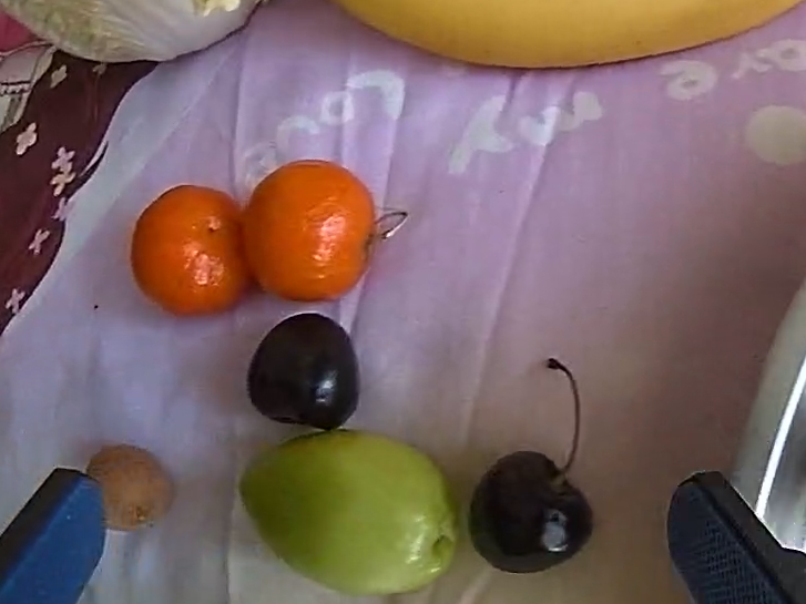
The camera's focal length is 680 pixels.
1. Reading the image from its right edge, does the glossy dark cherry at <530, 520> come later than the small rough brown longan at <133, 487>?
no
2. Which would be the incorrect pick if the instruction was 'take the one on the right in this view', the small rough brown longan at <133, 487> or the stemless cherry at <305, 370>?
the small rough brown longan
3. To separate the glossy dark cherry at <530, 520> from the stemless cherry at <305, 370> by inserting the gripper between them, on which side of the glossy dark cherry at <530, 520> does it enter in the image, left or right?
left
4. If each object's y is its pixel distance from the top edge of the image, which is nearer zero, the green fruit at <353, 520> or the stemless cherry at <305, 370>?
the stemless cherry
